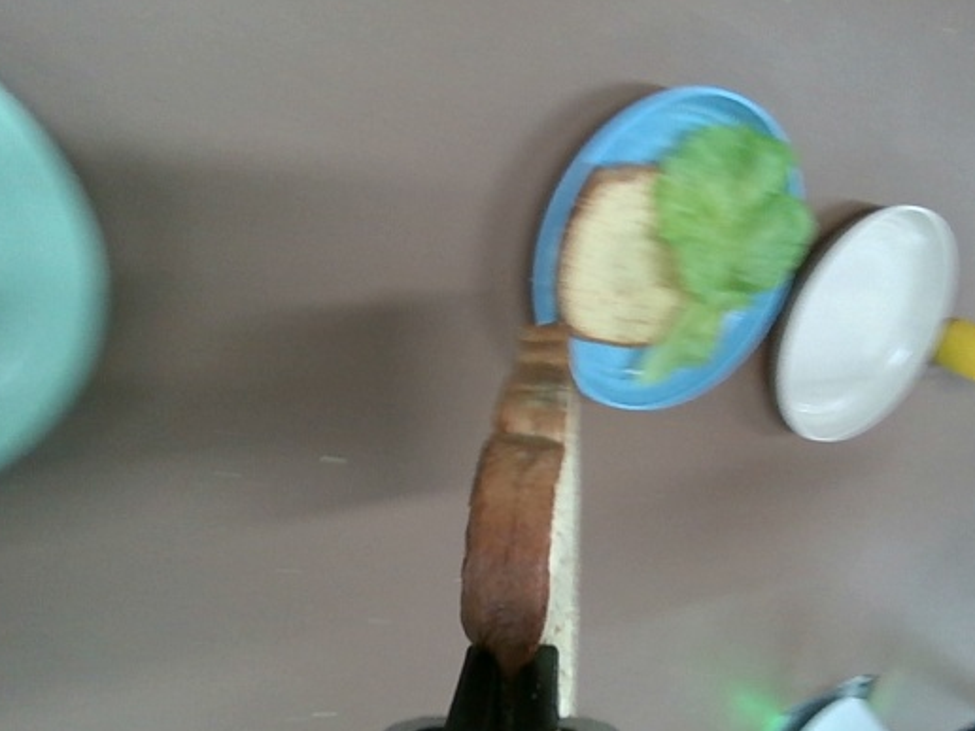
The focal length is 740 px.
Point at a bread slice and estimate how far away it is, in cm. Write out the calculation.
Position in the image: (618, 289)
Opposite edges: (620, 167), (620, 344)
Size in the image = 344 - 167 = 177 px
Actual size ~ 10.4 cm
Distance from the camera = focal length * actual size / size in the image = 740 * 10.4 / 177 = 43.5 cm
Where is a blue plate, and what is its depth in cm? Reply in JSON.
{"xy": [649, 127], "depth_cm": 41.1}
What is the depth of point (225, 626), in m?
0.42
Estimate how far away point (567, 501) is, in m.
0.18
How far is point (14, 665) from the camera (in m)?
0.36
